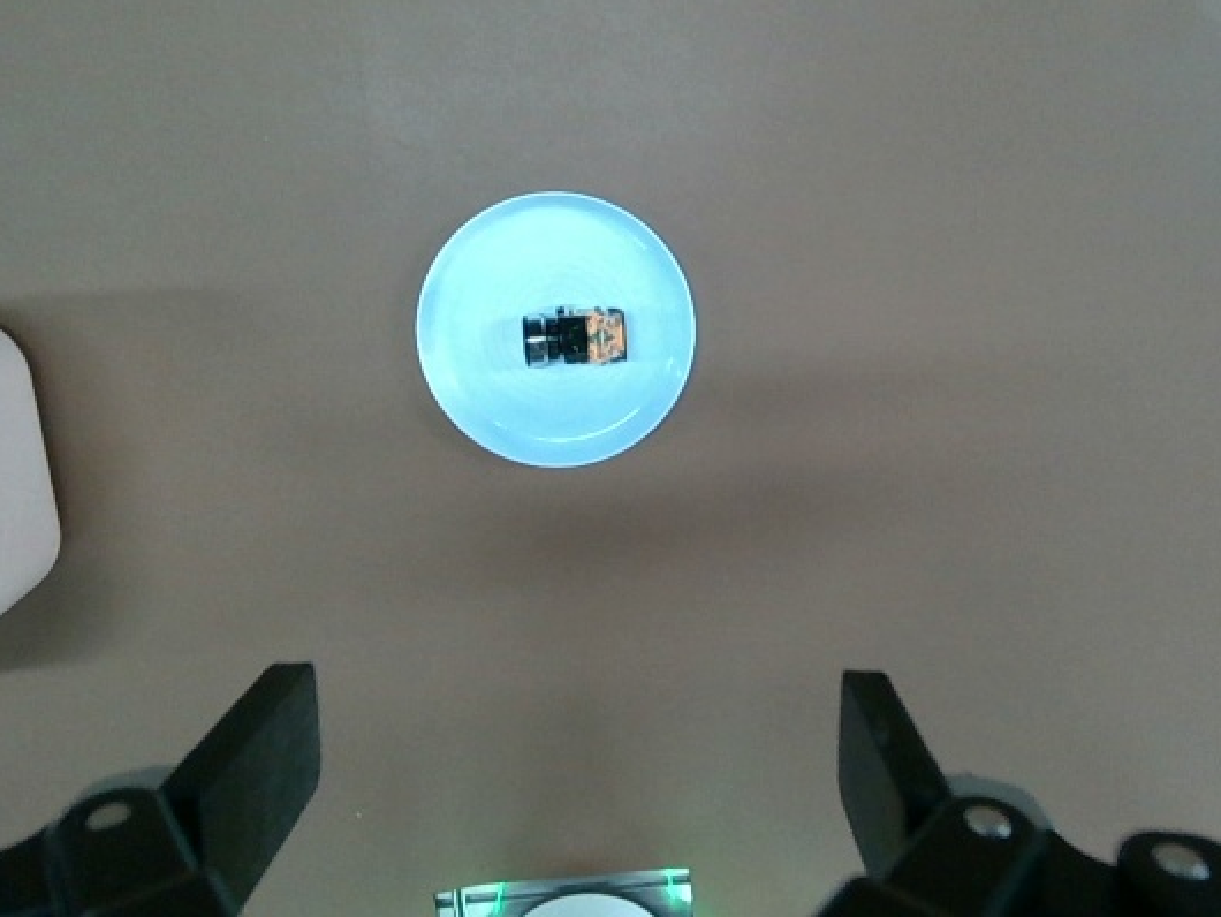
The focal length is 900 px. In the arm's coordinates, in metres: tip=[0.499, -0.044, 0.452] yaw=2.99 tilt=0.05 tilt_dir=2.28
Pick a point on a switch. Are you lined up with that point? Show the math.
Switch: pixel (574, 339)
Spot straight below the gripper: (596, 359)
Gap right in the picture ~ -0.014 m
Gap up in the picture ~ 0.014 m
Picture right, in the arm's axes = (cos(yaw), sin(yaw)) = (cos(2.99), sin(2.99)) = (-0.989, 0.151)
Picture up, in the arm's axes = (-sin(yaw), cos(yaw)) = (-0.151, -0.989)
Move = gap right * picture right + gap up * picture up = -0.014 * (-0.989, 0.151) + 0.014 * (-0.151, -0.989) = (0.012, -0.016) m
Target = tip + move = (0.499, -0.044) + (0.012, -0.016) = (0.511, -0.060) m
Distance to move = sqrt(0.012**2 + (-0.016)**2) = 0.02000 m
Lined up (within 0.02 m)? 0.02000 >= 0.02, so no
